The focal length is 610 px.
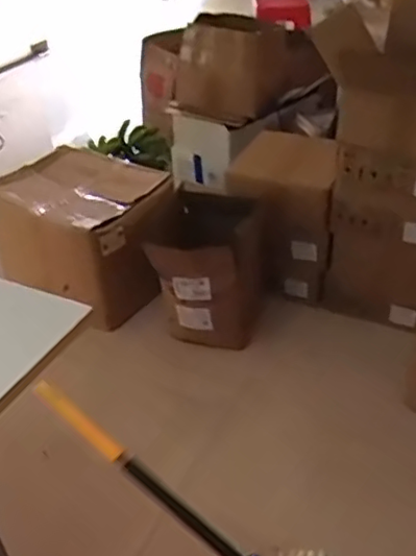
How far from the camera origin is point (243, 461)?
1.593 metres

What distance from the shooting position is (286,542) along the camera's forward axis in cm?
150.8

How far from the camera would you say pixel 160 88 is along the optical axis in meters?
2.489

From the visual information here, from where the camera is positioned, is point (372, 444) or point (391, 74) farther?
point (372, 444)

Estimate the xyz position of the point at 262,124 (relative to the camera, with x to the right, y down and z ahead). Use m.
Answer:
(0.186, -0.515, 2.069)

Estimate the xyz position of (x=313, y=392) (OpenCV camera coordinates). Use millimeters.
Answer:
(296, 322, 1678)

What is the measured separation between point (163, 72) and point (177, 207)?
0.952 m

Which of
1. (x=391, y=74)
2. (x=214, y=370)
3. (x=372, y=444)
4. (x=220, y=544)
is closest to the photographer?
(x=220, y=544)

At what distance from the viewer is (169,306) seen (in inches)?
65.42

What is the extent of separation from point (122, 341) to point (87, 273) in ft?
0.685

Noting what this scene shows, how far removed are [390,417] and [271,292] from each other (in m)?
0.537

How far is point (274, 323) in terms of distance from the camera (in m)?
1.793

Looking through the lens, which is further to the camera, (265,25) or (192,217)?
(265,25)

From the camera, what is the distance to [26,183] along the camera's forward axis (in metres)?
1.815

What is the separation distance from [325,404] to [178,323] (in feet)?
1.520

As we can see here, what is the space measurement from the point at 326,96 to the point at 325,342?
125.6cm

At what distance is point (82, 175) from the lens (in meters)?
1.862

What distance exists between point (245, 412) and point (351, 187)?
67.5cm

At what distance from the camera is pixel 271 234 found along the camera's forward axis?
1.727m

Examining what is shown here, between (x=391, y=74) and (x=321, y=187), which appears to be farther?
(x=321, y=187)

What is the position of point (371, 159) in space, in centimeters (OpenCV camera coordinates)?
(42.2, -30.4, 155.9)

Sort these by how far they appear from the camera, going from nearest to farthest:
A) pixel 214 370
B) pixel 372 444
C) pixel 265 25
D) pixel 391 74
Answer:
pixel 391 74 → pixel 372 444 → pixel 214 370 → pixel 265 25

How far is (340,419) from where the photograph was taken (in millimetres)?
1613
